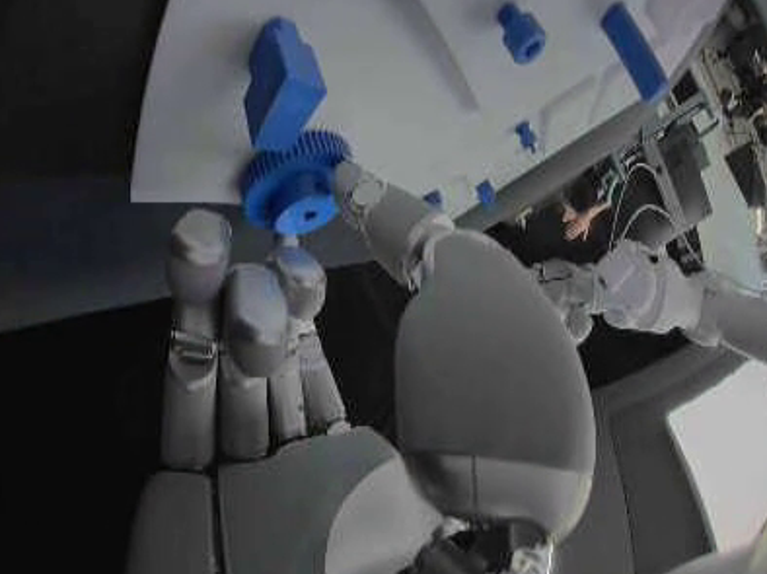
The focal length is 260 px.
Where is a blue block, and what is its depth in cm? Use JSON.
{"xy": [285, 90], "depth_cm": 5.3}
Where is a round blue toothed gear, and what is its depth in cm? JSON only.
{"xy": [281, 191], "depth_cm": 11.8}
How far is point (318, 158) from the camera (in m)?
0.112
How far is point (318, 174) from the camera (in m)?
0.120
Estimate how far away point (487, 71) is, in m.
0.088
